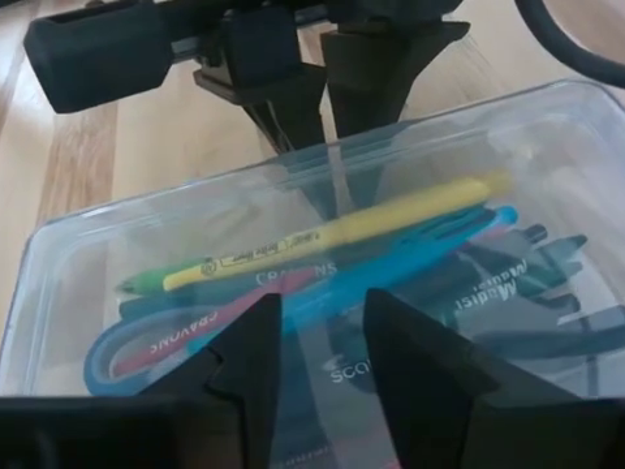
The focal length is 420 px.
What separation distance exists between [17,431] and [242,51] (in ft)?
0.406

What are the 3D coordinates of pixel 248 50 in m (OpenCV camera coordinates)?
(-0.021, -0.058, 0.133)

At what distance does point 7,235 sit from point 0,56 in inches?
5.76

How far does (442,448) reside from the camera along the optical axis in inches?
2.70

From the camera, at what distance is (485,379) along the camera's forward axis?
0.065 metres

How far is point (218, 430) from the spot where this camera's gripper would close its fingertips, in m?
0.066

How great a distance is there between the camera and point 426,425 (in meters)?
0.074

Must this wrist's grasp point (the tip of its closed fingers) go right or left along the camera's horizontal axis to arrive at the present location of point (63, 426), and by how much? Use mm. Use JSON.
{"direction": "left", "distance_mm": 25}

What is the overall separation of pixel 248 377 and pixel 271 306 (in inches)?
1.29

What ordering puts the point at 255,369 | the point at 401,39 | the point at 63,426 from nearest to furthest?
the point at 63,426 < the point at 255,369 < the point at 401,39

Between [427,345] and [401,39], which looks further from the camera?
[401,39]

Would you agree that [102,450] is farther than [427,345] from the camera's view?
No

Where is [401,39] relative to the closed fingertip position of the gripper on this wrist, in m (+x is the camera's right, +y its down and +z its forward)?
(0.028, -0.091, 0.048)

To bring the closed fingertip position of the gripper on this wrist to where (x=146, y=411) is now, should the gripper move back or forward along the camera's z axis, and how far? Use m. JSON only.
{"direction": "back", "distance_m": 0.075}

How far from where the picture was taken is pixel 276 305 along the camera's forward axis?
98mm

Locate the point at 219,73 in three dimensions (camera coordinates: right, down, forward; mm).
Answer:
(-32, -55, 144)

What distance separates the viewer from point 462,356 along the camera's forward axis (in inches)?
2.87

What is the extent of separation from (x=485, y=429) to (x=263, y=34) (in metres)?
0.123

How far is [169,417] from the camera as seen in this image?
3.4 centimetres

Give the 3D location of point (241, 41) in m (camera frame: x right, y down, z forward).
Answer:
(-0.022, -0.060, 0.131)

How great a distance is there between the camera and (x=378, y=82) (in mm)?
169

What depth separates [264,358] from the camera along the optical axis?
0.073m

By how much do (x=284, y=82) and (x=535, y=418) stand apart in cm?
12.6

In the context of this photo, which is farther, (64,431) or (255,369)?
(255,369)

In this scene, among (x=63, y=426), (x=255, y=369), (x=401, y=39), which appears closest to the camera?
(x=63, y=426)

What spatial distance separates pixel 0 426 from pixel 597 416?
0.052 metres

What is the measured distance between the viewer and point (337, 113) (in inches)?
7.31
